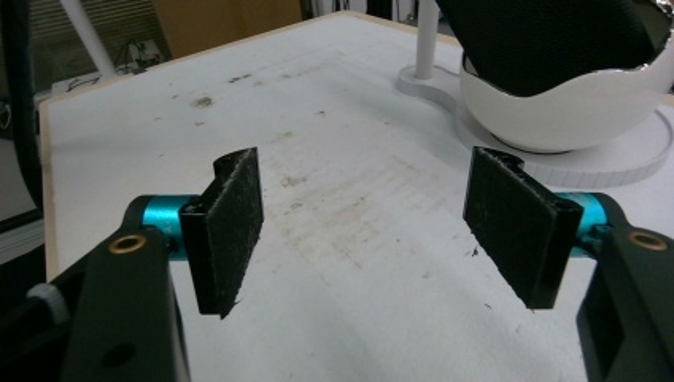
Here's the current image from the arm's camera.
Of the surface at <288, 277> and the surface at <439, 322>, which lies nearer to the camera?
The surface at <439, 322>
How much farther from the viewer is the surface at <581, 156> than the surface at <150, 263>?
0.196 metres
Please report the distance between the lens and the surface at <112, 94>.
0.474 metres
Looking at this photo, is the surface at <69, 53> or the surface at <226, 134> farther from where the picture was taken?
The surface at <69, 53>
Tell me the distance between the surface at <288, 277> and the surface at <226, 134>.
0.202 metres
